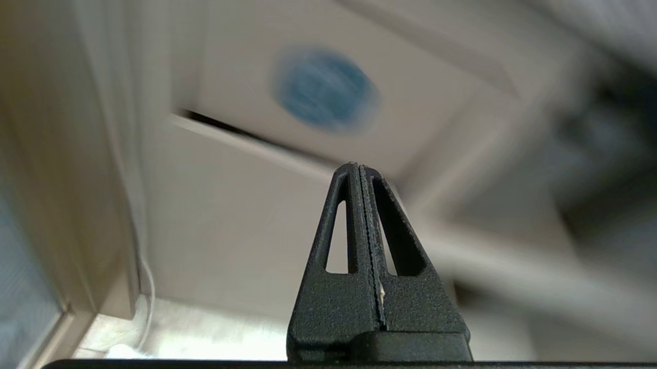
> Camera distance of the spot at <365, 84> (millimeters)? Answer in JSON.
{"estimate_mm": 332}
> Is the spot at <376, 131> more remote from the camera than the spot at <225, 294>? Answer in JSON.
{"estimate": false}
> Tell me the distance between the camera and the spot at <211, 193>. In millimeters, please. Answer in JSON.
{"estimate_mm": 482}
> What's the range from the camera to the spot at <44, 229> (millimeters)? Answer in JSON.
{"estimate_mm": 397}
